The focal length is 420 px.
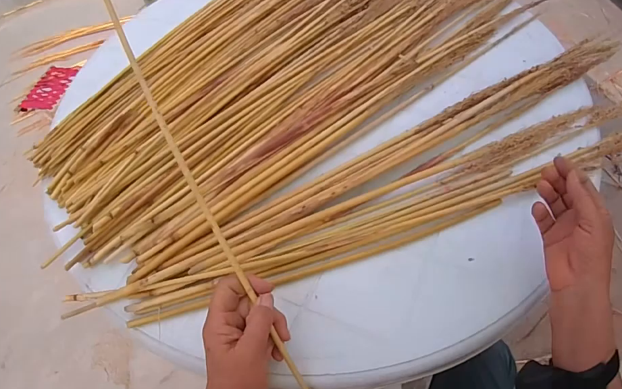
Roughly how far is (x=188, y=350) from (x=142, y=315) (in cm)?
6.7

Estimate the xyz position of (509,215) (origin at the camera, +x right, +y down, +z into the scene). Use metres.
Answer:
(0.231, 0.025, 0.443)

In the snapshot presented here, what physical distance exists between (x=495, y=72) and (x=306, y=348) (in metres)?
0.480

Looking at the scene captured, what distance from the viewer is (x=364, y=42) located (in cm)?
60.3

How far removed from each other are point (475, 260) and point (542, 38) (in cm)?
47.6

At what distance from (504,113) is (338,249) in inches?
11.78

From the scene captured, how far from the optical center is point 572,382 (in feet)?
0.958

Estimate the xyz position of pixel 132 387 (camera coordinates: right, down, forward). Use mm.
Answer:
(-497, 551, 1006)

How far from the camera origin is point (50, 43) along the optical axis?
203.8 cm

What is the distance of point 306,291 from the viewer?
41.5 centimetres

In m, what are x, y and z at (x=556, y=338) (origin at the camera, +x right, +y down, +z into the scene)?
(0.235, 0.137, 0.328)

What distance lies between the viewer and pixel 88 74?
0.639 m

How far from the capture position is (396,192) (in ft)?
1.514

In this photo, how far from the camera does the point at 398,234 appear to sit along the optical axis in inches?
17.08

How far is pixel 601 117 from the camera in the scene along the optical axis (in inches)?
19.91

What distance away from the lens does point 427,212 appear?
1.464 feet
